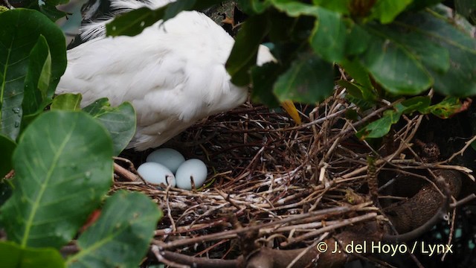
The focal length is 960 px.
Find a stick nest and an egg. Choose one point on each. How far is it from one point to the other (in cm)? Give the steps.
Stick nest: at (272, 179), depth ≈ 113.8 cm
Egg: at (166, 158), depth ≈ 123.7 cm
Gap across the image ≈ 13.4 cm
Depth gap = 123.7 - 113.8 = 9.9 cm
Straight-line distance = sqrt(gap across the image^2 + depth gap^2) = sqrt(13.4^2 + 9.9^2) = 16.7 cm
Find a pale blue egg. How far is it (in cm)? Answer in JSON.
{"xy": [156, 173], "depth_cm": 117.8}
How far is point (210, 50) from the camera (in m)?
1.192
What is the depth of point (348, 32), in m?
0.712
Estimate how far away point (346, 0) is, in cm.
72.2
